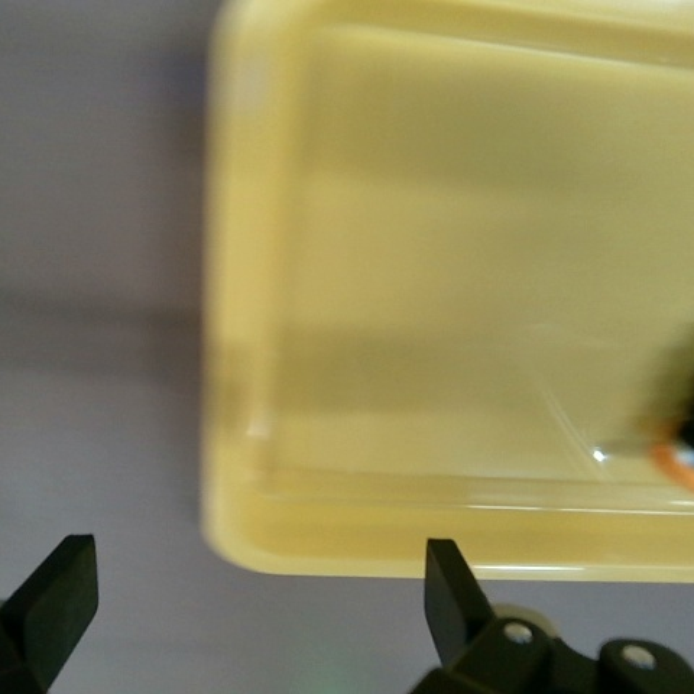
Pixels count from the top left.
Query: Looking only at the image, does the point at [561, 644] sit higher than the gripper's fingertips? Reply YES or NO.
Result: NO.
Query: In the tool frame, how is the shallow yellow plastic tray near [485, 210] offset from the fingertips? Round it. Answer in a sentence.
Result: Go 8 cm to the right, 11 cm up and 6 cm forward.
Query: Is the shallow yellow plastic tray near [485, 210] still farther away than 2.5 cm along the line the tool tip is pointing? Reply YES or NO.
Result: YES
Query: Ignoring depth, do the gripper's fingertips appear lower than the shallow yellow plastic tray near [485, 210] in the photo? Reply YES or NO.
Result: YES.
